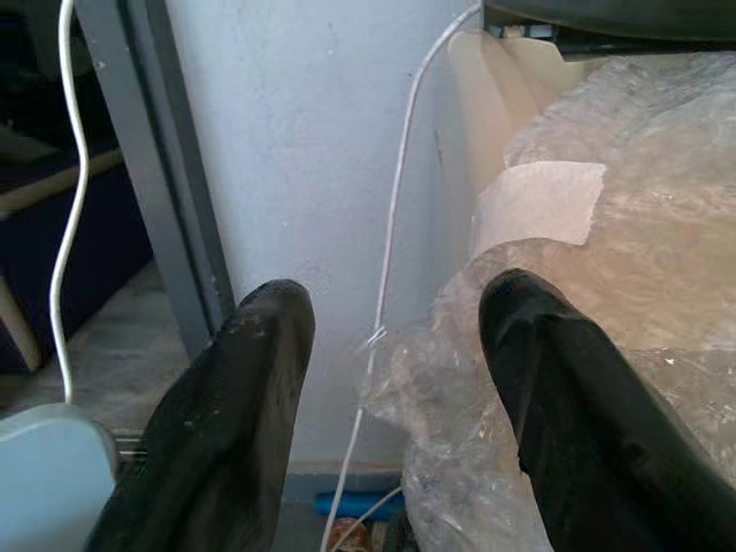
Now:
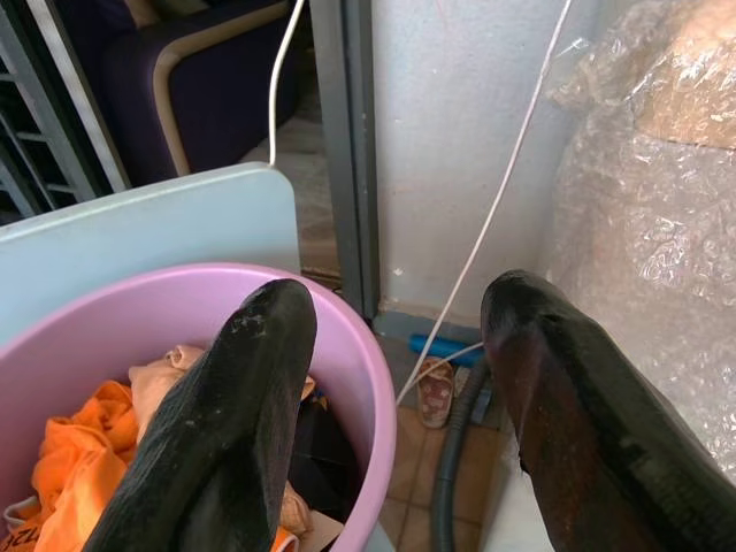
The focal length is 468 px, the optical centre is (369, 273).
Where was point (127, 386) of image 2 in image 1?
out of view
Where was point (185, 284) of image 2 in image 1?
out of view
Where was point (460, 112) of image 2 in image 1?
[318, 259]
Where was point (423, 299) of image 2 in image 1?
[321, 453]
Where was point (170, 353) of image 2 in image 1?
out of view
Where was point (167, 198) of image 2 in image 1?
out of view
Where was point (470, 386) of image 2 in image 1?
[390, 549]
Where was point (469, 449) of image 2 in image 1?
out of view
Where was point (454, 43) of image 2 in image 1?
[298, 194]
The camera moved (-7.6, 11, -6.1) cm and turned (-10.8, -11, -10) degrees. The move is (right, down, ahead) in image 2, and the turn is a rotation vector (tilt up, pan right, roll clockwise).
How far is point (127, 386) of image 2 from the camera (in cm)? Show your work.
In image 1: out of view, so can't triangulate
Estimated depth ~ 45.1 cm
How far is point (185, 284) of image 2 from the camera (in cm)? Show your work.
In image 1: out of view, so can't triangulate
Estimated depth ~ 43.7 cm
